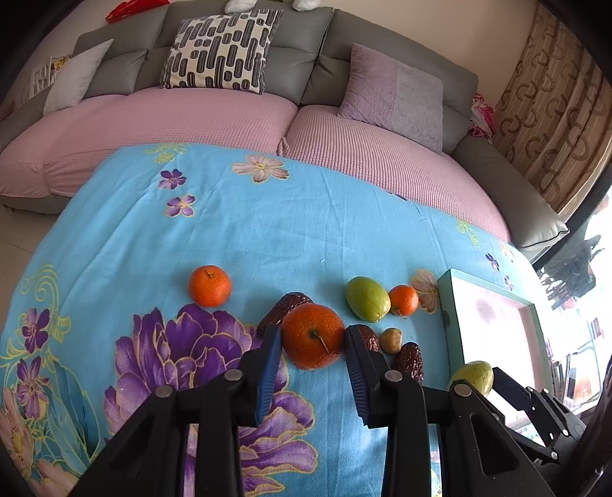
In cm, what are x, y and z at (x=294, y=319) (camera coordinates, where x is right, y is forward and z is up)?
(-0.9, 12.6, -2.7)

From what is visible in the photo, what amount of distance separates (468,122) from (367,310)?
1206 millimetres

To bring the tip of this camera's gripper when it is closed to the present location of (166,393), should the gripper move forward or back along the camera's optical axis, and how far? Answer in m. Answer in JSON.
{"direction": "back", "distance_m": 0.069}

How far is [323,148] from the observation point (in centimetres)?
46.6

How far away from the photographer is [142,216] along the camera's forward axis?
22.7cm

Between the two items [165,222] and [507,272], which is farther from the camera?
[507,272]

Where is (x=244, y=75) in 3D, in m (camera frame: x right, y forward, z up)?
(-0.217, 0.552, 0.635)

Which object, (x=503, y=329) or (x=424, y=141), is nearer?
(x=503, y=329)

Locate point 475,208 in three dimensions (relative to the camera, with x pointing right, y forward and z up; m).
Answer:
(0.466, 0.529, 0.172)

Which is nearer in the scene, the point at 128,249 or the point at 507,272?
the point at 128,249

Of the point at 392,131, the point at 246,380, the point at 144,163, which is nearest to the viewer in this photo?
the point at 246,380

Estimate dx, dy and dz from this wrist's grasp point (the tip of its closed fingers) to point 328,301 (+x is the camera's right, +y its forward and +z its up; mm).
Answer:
(19, 112, 2)

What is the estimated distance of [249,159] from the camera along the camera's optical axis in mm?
344

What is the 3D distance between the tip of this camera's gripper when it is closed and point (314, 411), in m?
0.095

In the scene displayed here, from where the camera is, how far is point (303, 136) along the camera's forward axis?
0.502 meters

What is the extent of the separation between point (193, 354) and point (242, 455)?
9.3 centimetres

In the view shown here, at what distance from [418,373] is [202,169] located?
14.83 inches

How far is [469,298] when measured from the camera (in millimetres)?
303

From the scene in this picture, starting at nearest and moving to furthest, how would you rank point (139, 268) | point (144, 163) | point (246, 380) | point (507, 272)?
point (246, 380) → point (139, 268) → point (144, 163) → point (507, 272)

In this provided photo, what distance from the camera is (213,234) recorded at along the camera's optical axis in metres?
0.246

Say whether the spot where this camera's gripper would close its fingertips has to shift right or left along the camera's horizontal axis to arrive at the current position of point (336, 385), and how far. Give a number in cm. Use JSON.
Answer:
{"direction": "right", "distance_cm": 2.4}

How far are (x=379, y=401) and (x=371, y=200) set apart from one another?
0.353 metres

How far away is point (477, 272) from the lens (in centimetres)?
35.5

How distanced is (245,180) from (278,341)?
0.880 feet

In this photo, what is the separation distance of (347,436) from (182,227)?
0.897 feet

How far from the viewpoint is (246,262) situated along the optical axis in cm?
24.0

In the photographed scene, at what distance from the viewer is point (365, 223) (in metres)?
0.331
